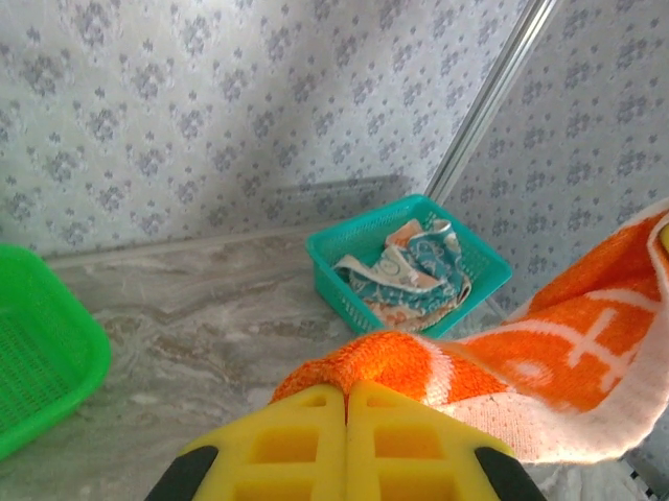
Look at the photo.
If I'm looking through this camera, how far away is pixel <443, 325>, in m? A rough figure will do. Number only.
0.66
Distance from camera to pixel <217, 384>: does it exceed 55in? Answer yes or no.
No.
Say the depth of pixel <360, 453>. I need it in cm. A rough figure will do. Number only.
6
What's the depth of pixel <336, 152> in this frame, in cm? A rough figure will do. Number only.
80
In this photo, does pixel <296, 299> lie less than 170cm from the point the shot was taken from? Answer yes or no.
Yes.
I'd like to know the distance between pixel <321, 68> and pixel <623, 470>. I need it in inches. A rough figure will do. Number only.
33
